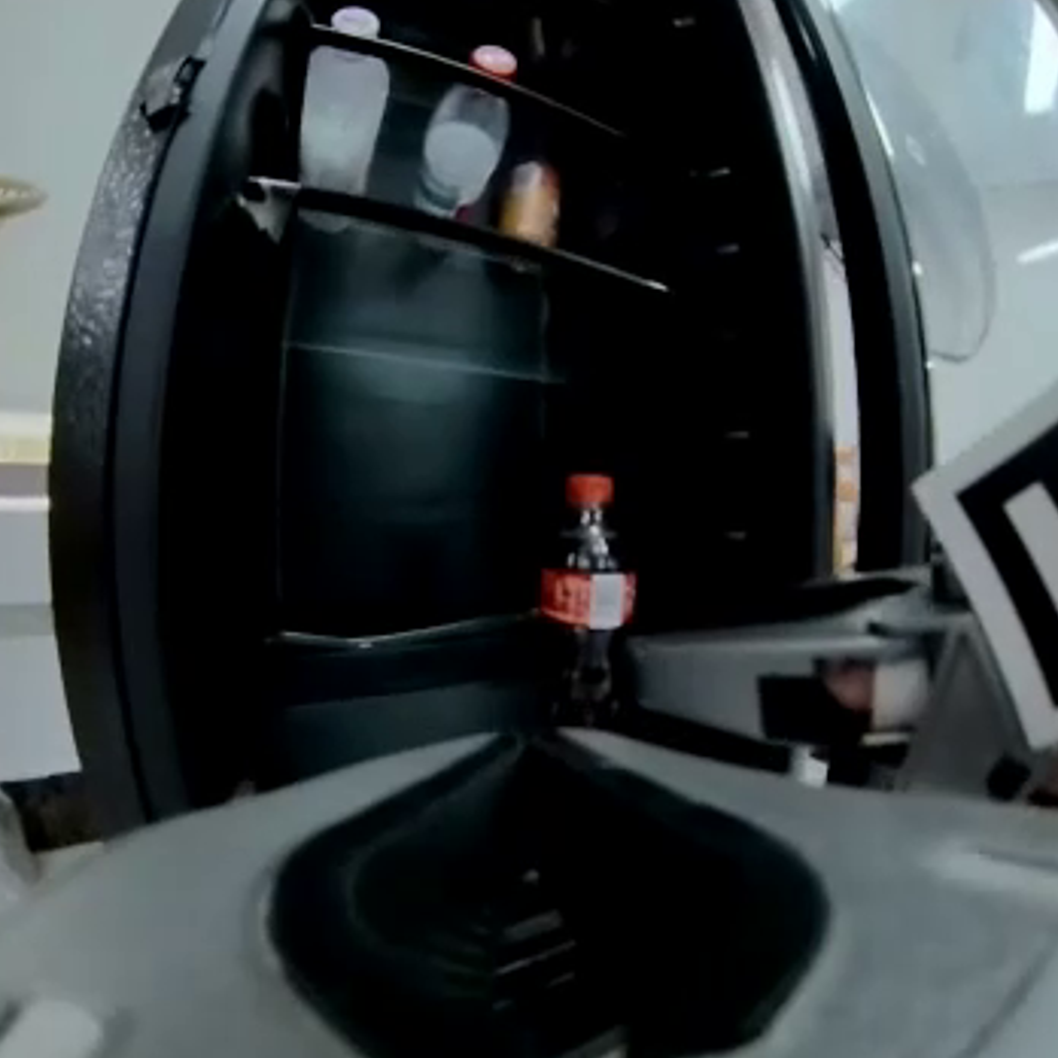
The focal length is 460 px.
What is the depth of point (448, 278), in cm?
44.7
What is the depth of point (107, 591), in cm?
10.1
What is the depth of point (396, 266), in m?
0.424
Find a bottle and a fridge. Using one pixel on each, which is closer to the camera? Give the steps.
Bottle: pixel (585, 591), depth ≈ 25.9 cm
Fridge: pixel (819, 123), depth ≈ 21.6 cm
Compare the depths: 21.6 < 25.9
Closer to the camera: fridge
